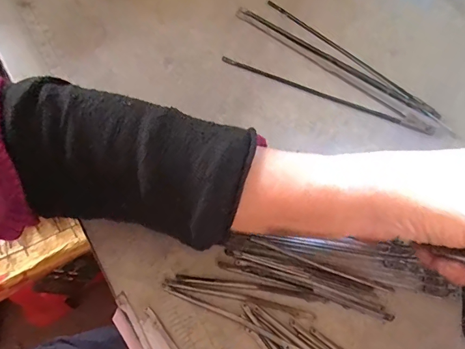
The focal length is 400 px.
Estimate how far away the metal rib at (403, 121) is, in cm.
32.2
